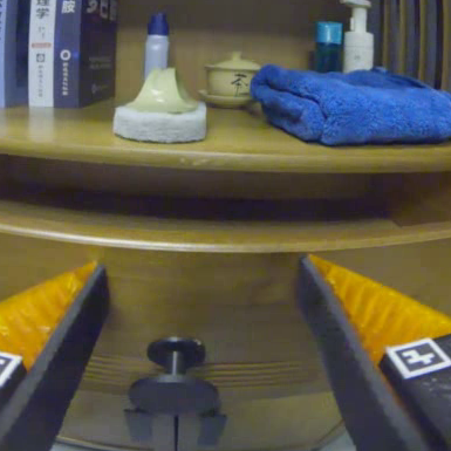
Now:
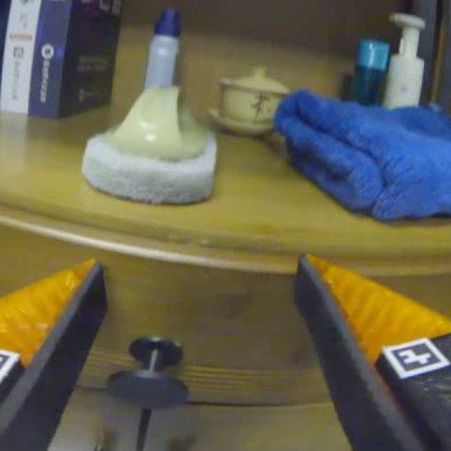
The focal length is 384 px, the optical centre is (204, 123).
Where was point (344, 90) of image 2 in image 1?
[310, 64]
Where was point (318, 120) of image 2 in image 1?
[278, 83]
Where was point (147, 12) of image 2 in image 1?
[138, 16]
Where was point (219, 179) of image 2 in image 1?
[211, 130]
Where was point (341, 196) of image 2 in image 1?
[299, 132]
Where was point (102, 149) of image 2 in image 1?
[127, 111]
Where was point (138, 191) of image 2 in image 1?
[156, 135]
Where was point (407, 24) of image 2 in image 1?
[355, 4]
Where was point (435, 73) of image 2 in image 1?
[383, 42]
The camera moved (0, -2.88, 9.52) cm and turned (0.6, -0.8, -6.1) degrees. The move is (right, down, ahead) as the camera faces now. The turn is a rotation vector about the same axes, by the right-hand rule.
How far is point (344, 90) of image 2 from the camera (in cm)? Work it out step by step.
Same point in image 1: (310, 64)
Lens distortion: too large to triangulate
Depth ≈ 49.9 cm
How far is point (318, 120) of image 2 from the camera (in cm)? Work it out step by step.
Same point in image 1: (278, 83)
Lens distortion: too large to triangulate
Depth ≈ 26.7 cm
